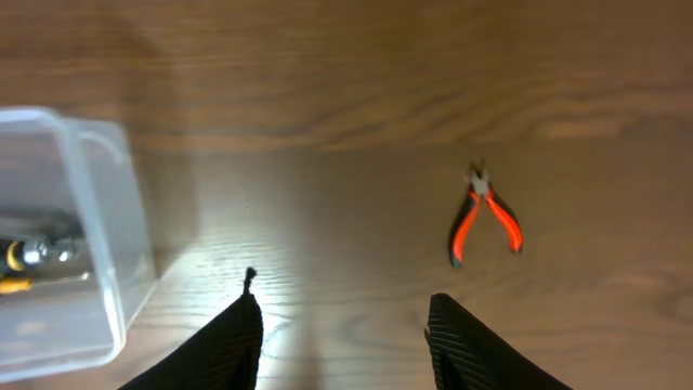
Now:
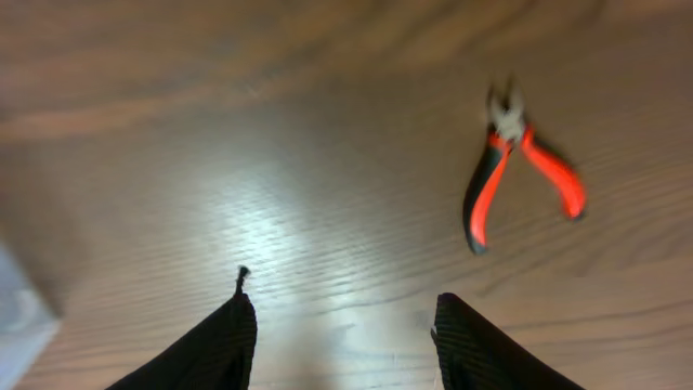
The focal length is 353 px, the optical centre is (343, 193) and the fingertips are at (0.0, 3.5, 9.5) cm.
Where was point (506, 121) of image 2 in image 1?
[479, 184]
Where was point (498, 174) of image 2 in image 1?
[473, 215]
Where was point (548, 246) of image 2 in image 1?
[500, 271]
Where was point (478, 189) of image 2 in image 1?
[460, 223]
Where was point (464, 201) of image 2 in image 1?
[450, 230]
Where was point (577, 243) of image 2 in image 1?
[518, 271]
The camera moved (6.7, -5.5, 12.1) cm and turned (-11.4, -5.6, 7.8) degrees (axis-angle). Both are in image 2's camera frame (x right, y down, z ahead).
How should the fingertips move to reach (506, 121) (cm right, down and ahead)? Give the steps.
Match in image 1: (479, 184)
Lens distortion: small
Corrected for the turn = (479, 184) rotated by (11.4, 5.6, -7.8) degrees = (518, 88)
Shift in y = 88 − 121 = -33 px
Pixels from centre = 88 − 193 = -105 px
Depth = (focal length × move down − pixels from centre × move ahead) ÷ shift = (353 × (-5.5) − (-105) × 12.1) ÷ (-33) = (-1941.5 − (-1270.5)) ÷ (-33) = -671 ÷ (-33) = 20.3 cm
Right of the camera = (x − centre x) × depth ÷ focal length = (506 − 343) × 20.3 ÷ 353 = 9.4 cm
Down from the camera = (y − centre y) × depth ÷ focal length = (121 − 193) × 20.3 ÷ 353 = -4.1 cm
Offset = (right, down, depth) − fingertips = (9.4, -4.1, 20.3) − (0.0, 3.5, 9.5) = (9.4, -7.6, 10.8) cm
Between the fingers? no
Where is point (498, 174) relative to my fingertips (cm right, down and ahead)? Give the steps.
Match in image 1: (473, 215)
Lens distortion: small
Corrected for the turn = (473, 215) rotated by (11.4, 5.6, -7.8) degrees = (513, 123)
Shift in y = 123 − 174 = -51 px
Pixels from centre = 123 − 193 = -70 px
Depth = (focal length × move down − pixels from centre × move ahead) ÷ shift = (353 × (-5.5) − (-70) × 12.1) ÷ (-51) = (-1941.5 − (-847)) ÷ (-51) = -1094.5 ÷ (-51) = 21.5 cm
Right of the camera = (x − centre x) × depth ÷ focal length = (498 − 343) × 21.5 ÷ 353 = 9.4 cm
Down from the camera = (y − centre y) × depth ÷ focal length = (174 − 193) × 21.5 ÷ 353 = -1.2 cm
Offset = (right, down, depth) − fingertips = (9.4, -1.2, 21.5) − (0.0, 3.5, 9.5) = (9.4, -4.7, 12.0) cm
Between the fingers? no
